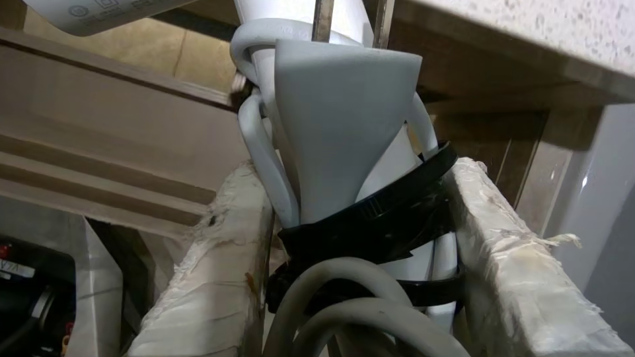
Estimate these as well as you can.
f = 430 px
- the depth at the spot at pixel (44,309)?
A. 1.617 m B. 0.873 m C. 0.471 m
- B
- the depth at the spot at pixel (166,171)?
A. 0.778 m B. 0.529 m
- A
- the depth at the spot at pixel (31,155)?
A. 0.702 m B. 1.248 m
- A
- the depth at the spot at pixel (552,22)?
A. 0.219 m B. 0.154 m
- A
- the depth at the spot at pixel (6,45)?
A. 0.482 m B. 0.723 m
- B
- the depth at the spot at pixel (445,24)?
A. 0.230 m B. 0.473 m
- A
